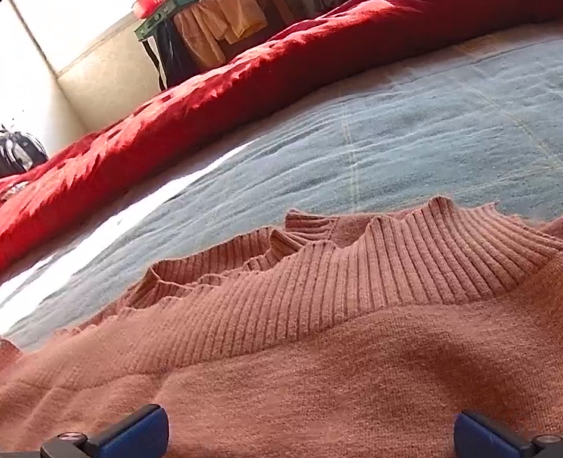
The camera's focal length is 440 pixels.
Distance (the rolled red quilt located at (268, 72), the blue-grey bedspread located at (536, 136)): 20 inches
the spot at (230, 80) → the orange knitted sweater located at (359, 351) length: 27 inches
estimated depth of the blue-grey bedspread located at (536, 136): 12 inches
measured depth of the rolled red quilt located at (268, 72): 29 inches
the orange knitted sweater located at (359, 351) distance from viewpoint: 7 inches
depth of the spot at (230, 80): 30 inches
